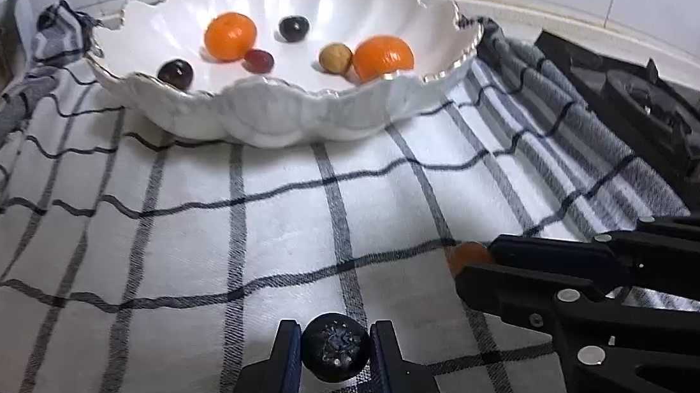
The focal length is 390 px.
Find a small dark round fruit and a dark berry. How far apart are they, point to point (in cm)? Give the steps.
Small dark round fruit: at (333, 341), depth ≈ 11.5 cm
Dark berry: at (178, 74), depth ≈ 25.8 cm
Offset in the image plane ≈ 18.9 cm
Depth offset = 25.8 - 11.5 = 14.3 cm
Total distance = √(offset in the image plane² + depth offset²) = √(18.9² + 14.3²) = 23.7 cm
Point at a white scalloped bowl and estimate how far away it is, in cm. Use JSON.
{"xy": [291, 105], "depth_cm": 17.1}
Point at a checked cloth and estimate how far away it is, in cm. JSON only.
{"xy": [92, 269], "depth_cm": 16.9}
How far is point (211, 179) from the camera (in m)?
0.217
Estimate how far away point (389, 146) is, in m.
0.241
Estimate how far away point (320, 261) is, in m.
0.183
